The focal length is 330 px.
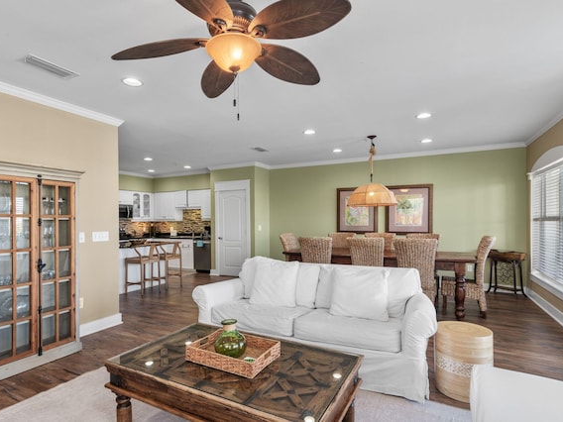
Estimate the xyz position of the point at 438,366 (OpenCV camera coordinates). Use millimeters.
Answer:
(1190, 1178, 2569)

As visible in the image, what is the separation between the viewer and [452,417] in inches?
86.9

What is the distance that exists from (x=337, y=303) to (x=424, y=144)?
396 cm

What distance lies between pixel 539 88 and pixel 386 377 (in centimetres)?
313

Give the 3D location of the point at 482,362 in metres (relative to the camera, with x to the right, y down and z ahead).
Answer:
(1.44, 1.08, 2.43)

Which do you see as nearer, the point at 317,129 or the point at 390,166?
the point at 317,129

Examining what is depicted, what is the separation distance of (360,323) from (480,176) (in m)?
4.69

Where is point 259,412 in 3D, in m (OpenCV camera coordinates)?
(-0.10, 0.86, 1.42)

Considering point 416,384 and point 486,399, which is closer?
point 486,399

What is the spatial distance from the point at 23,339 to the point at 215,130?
3240 millimetres

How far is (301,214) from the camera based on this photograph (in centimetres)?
757

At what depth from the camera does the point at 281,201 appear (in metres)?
7.81

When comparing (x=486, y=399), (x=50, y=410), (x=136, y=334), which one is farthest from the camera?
(x=136, y=334)

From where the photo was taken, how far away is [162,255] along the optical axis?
6.21 meters

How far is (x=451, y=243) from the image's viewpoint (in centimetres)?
624

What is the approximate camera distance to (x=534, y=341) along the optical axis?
3.59m

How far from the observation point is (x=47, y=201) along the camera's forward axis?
3.14 meters

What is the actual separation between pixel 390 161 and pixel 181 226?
570 cm

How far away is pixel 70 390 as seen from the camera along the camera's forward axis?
2527 mm

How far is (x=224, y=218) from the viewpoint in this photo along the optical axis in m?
7.73

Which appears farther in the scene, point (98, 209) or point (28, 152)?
point (98, 209)

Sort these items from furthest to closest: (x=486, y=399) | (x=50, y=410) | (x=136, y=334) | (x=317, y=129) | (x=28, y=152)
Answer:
(x=317, y=129) > (x=136, y=334) > (x=28, y=152) > (x=50, y=410) > (x=486, y=399)

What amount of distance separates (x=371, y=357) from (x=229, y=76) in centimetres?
220
